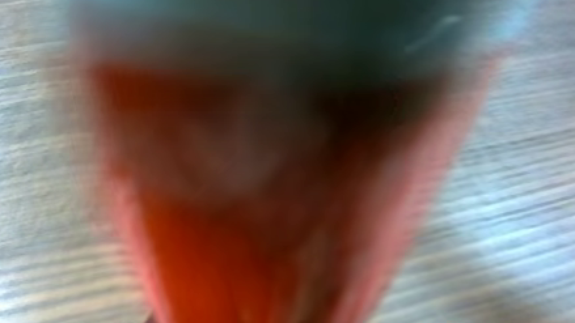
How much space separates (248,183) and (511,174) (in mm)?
129

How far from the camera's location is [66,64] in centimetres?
14.3

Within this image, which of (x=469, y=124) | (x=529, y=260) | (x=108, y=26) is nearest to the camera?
(x=108, y=26)

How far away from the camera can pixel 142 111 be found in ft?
0.51

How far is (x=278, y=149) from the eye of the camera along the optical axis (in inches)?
6.89

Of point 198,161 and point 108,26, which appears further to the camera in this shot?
point 198,161

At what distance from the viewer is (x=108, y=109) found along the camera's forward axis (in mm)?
151

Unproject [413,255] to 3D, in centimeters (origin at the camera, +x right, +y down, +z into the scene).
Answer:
(5.8, 4.4, 21.1)

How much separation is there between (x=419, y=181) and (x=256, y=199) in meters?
0.08

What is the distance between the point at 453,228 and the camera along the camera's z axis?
0.21 metres

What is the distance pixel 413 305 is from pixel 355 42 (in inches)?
5.15

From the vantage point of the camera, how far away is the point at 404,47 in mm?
181

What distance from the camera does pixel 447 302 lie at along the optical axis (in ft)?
0.74

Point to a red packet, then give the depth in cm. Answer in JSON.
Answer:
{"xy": [263, 216], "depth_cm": 18.1}

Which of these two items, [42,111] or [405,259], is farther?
[405,259]

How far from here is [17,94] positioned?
5.51 inches

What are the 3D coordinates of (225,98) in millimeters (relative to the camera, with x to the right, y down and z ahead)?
(-24, -24, 163)

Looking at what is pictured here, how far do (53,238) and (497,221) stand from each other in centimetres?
20.2
